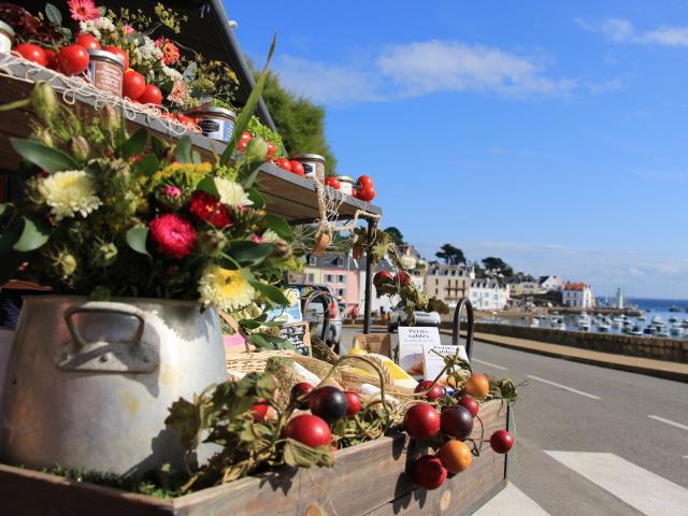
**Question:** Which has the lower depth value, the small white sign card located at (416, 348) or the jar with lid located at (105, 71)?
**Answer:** Of the small white sign card located at (416, 348) and the jar with lid located at (105, 71), the one in front from the camera's view is the jar with lid.

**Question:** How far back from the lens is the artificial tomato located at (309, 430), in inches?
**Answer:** The artificial tomato located at (309, 430) lies at roughly 44.6 in from the camera.

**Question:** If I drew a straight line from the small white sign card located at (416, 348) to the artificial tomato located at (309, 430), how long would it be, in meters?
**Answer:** The direct distance between the small white sign card located at (416, 348) and the artificial tomato located at (309, 430) works out to 0.947 m.

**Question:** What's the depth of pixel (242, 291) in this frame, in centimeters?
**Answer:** The estimated depth of pixel (242, 291) from the camera is 112.9 cm.

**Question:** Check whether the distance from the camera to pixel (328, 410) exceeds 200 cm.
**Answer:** no

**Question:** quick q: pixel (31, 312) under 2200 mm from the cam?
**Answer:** yes

